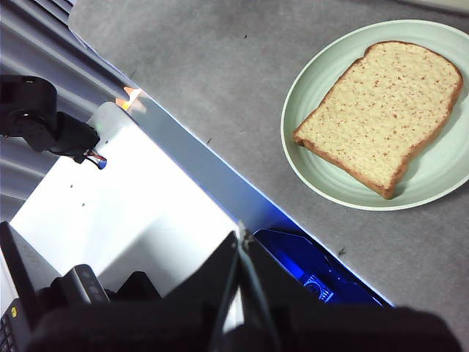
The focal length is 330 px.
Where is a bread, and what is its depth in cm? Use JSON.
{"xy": [388, 106], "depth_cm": 32.0}
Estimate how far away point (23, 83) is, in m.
0.412
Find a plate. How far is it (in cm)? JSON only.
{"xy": [438, 170], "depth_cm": 30.0}
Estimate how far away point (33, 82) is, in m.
0.417
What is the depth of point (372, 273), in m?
0.303
